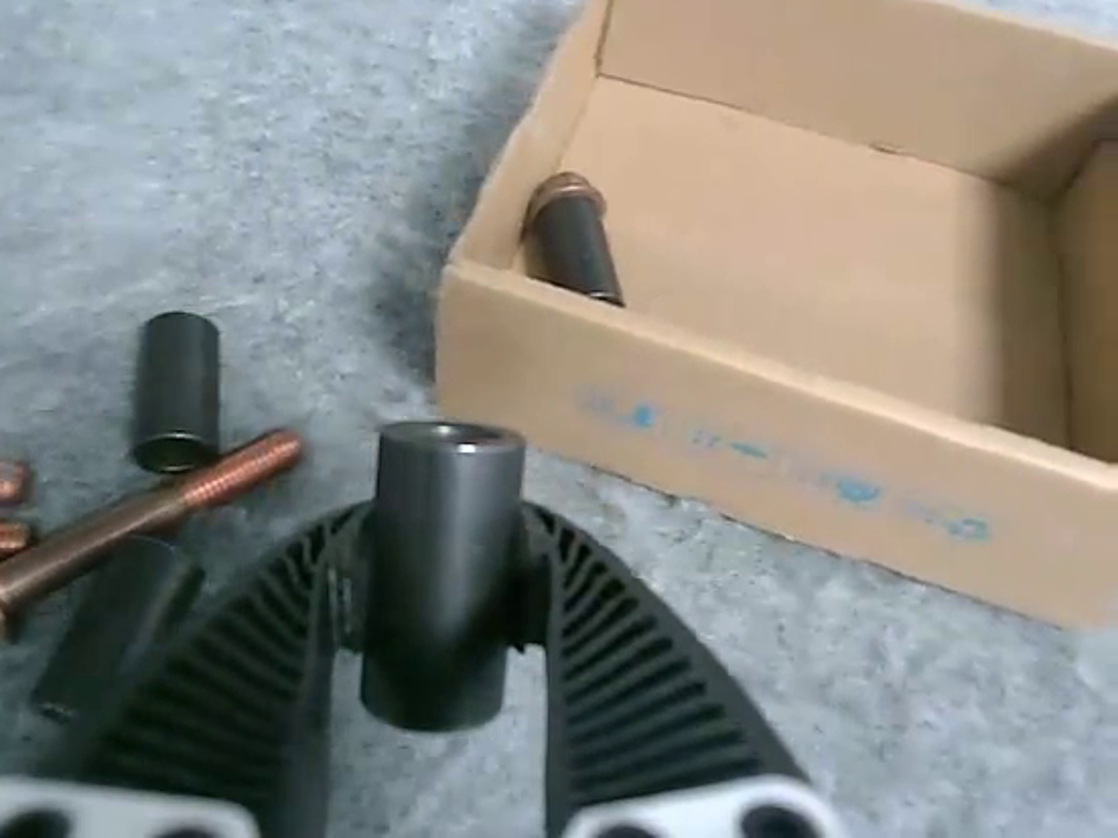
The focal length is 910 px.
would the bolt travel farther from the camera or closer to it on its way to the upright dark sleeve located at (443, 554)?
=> closer
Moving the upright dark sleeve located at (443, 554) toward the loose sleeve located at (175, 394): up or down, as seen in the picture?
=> up
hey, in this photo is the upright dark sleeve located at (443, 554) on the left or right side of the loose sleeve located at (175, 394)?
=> right
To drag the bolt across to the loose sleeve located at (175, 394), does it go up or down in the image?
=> up
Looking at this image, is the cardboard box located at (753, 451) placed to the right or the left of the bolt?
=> right
